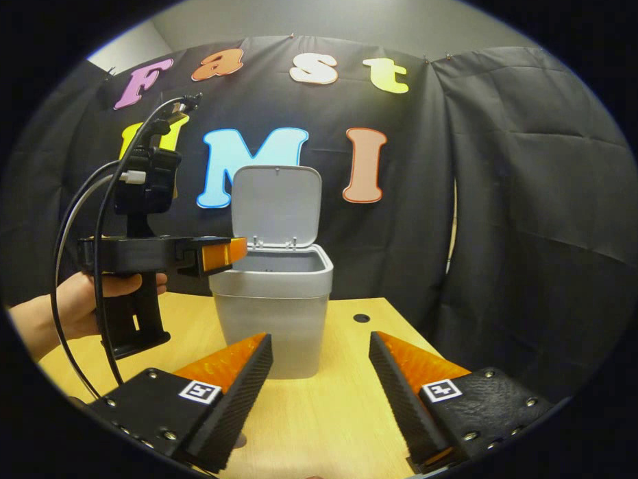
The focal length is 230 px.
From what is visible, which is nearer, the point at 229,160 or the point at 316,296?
the point at 316,296

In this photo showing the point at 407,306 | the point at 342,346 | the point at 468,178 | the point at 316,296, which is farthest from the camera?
the point at 407,306

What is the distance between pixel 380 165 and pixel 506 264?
22.42 inches

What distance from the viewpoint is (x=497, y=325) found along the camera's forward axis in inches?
19.23

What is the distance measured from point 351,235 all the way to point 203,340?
0.588 meters

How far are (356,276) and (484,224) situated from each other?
0.511 meters

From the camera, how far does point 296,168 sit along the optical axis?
417mm

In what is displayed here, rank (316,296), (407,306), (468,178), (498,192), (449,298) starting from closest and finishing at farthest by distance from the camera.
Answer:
(316,296)
(498,192)
(468,178)
(449,298)
(407,306)

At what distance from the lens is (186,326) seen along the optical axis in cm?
46.8

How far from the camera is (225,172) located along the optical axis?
0.584m

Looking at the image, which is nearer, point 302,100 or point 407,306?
point 302,100

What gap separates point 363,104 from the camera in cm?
61.8

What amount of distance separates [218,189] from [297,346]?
0.531 metres

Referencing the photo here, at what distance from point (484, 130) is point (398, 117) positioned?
33.0cm

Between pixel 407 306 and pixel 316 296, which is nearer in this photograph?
pixel 316 296

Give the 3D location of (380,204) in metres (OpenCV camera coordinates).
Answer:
(0.215, -0.138, 0.733)

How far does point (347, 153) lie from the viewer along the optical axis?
2.119ft

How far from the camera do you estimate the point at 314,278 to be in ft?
0.976

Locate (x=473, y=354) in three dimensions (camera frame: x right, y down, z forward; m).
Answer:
(0.567, 0.475, 0.540)

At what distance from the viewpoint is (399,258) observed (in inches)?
30.59

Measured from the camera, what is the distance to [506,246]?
49.6 cm

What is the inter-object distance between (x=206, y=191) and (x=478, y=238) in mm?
890

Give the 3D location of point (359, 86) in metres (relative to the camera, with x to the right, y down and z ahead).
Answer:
(0.146, -0.640, 0.602)
